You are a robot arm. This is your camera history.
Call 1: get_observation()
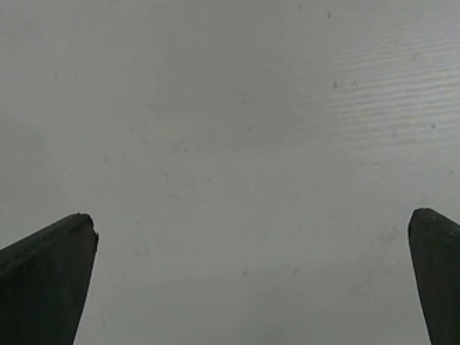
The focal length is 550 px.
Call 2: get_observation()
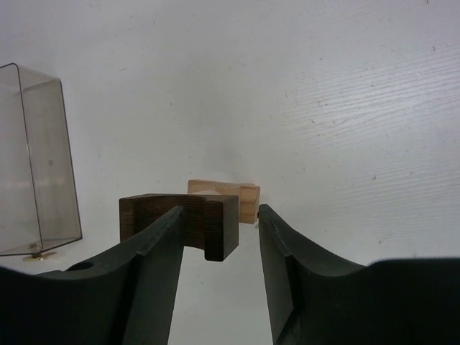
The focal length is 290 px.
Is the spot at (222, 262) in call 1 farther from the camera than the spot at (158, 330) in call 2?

yes

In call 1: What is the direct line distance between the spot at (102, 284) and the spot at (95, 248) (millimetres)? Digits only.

235

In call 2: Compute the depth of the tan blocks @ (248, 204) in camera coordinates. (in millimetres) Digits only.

226

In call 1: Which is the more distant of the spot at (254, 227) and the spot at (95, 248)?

spot at (254, 227)

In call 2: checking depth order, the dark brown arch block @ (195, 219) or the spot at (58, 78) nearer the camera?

dark brown arch block @ (195, 219)

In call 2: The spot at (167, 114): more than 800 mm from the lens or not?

no

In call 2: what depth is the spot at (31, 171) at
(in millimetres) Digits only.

401

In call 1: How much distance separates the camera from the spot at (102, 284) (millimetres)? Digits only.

377

